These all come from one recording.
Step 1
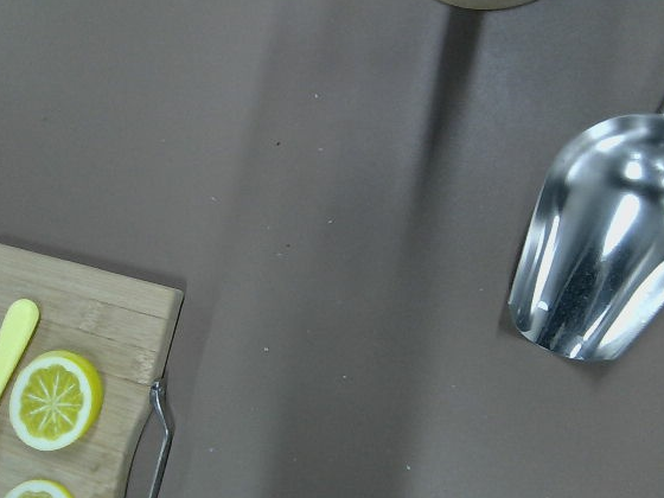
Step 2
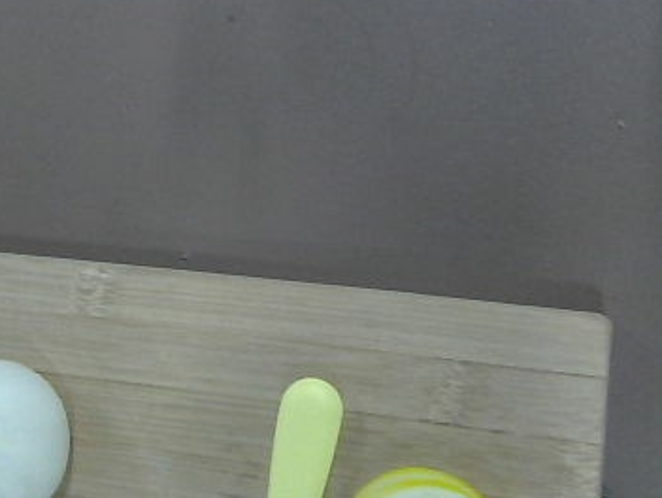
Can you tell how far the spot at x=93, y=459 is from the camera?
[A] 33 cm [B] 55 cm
A
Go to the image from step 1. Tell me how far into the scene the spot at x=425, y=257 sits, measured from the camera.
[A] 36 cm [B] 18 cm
A
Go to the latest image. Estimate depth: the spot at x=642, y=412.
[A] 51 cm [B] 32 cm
B
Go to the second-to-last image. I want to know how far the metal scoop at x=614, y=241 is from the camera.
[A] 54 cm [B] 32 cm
B
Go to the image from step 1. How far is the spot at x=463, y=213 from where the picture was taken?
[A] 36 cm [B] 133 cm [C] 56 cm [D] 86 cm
A
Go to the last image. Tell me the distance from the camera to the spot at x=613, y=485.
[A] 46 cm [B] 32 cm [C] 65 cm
B
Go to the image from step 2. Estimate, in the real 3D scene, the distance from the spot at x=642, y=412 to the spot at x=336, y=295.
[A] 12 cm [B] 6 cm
A
